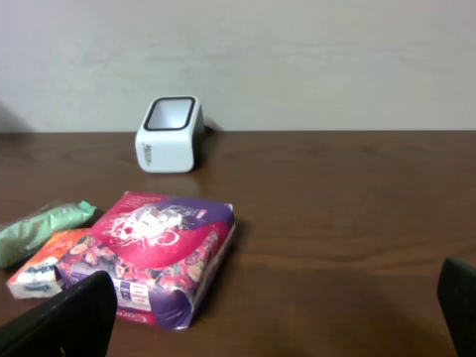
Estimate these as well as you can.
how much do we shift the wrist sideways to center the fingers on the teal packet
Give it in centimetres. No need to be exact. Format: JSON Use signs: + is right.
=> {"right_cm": -26}
